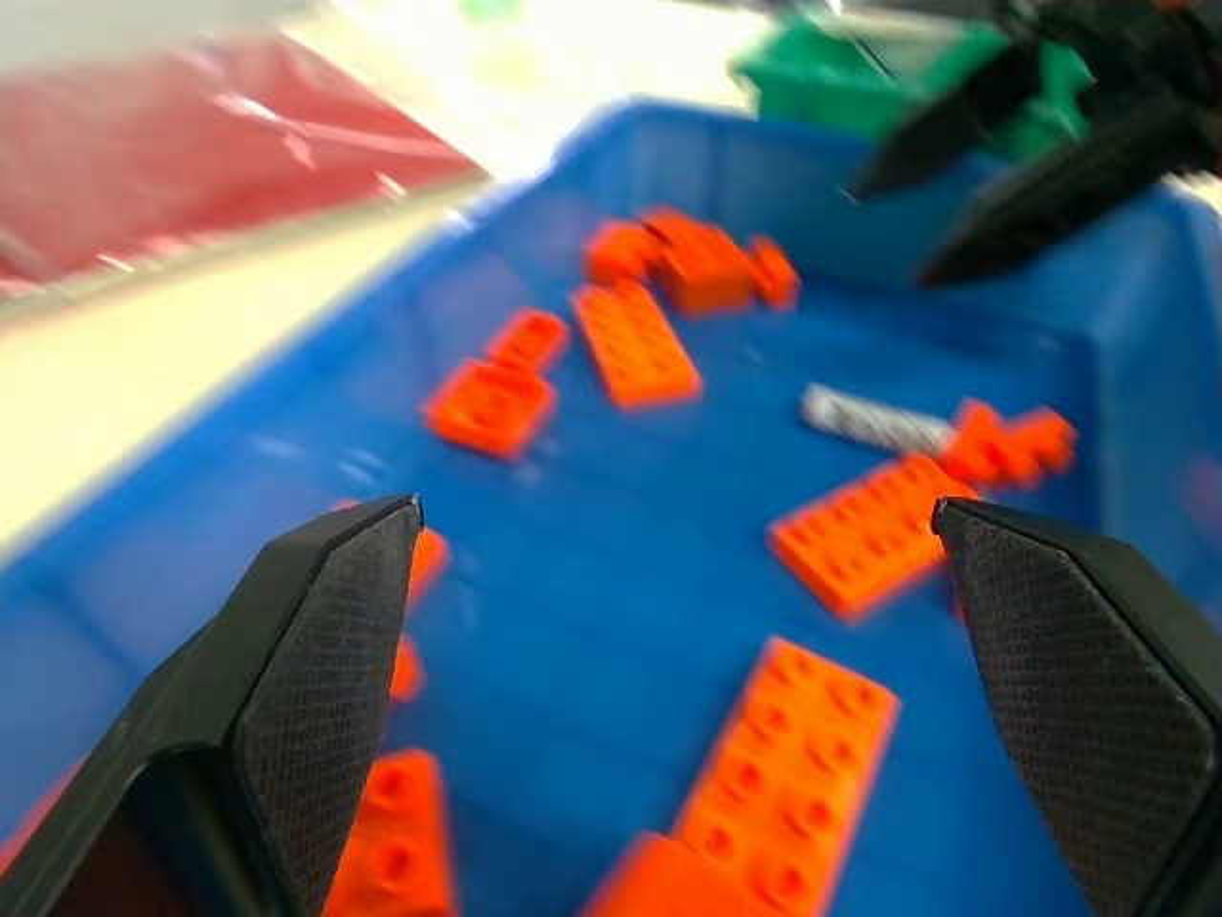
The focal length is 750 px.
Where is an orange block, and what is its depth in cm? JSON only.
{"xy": [774, 807], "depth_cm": 15.6}
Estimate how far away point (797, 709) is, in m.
0.173
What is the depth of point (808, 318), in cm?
30.6
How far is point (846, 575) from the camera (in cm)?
20.1
